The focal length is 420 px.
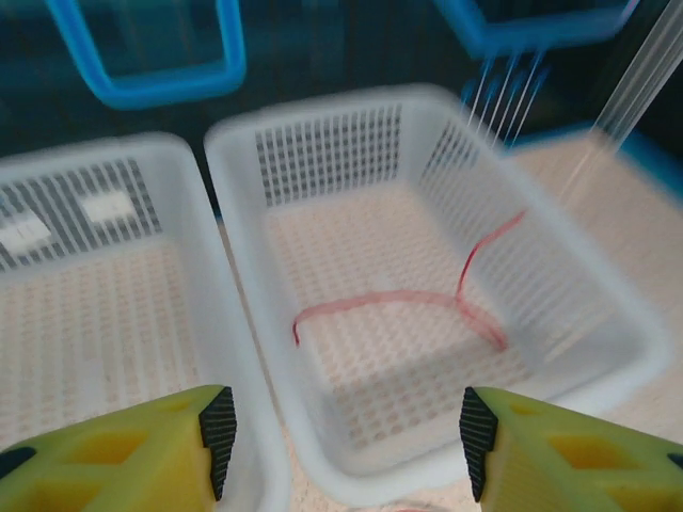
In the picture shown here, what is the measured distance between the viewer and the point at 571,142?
0.589m

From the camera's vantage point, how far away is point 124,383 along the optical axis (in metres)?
0.341

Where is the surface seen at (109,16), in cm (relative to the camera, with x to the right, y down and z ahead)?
(-17.3, -17.8, 30.7)

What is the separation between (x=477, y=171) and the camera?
16.19 inches

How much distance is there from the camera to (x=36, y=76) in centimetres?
31.7

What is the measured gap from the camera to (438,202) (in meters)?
0.468

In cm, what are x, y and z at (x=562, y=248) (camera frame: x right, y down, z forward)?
(18.1, -0.6, 33.7)

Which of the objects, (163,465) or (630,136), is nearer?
(163,465)

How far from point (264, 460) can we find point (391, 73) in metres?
0.382

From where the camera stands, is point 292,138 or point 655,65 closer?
point 292,138

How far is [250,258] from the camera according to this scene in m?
0.307

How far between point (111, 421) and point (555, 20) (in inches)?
22.20

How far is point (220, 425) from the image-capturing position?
8.6cm

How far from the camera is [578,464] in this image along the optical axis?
71 mm

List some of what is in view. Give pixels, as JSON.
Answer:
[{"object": "red cable", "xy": [406, 298]}]

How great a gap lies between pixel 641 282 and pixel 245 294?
1.369 feet

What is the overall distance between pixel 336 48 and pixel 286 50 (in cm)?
5.0

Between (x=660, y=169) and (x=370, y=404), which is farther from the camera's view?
(x=660, y=169)
